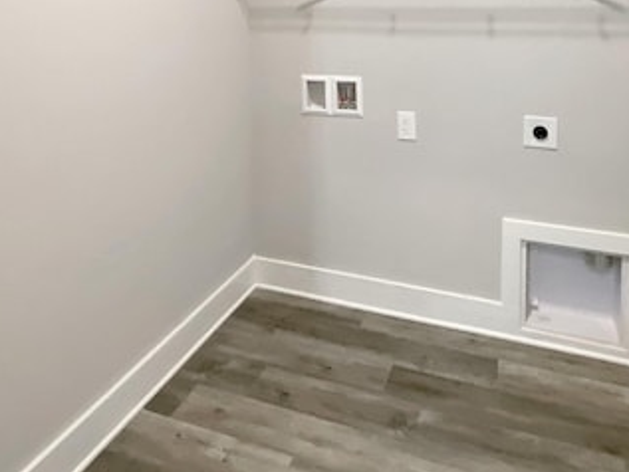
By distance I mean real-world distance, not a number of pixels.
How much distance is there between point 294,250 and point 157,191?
2.92ft

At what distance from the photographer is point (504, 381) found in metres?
2.30

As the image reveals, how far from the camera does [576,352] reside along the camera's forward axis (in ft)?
8.05

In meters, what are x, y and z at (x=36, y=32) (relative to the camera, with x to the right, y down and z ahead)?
(-0.74, -0.54, 1.49)

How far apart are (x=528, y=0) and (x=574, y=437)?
4.90 ft

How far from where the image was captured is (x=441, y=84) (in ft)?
7.59

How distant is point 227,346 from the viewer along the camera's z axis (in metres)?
2.51

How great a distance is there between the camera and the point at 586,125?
2.17 meters

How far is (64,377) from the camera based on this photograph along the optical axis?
5.99 ft

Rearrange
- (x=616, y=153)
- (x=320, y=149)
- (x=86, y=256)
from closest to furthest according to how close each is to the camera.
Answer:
(x=86, y=256)
(x=616, y=153)
(x=320, y=149)

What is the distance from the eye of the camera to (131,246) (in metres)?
2.02

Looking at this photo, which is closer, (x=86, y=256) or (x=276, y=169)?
(x=86, y=256)

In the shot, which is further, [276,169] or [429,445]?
[276,169]

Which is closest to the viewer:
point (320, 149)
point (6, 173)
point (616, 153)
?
point (6, 173)

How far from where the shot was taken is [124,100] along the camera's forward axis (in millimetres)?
1862

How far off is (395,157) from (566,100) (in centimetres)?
70

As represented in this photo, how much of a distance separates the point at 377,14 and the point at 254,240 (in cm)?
122

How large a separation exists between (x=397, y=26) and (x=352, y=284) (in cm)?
117

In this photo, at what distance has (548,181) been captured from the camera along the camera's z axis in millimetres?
2293

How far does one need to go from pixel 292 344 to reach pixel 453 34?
140 centimetres

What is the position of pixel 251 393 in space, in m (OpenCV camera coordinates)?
(-0.23, 0.55, 2.24)

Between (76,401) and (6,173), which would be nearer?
(6,173)

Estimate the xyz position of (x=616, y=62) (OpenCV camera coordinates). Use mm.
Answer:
(1073, -624, 2060)
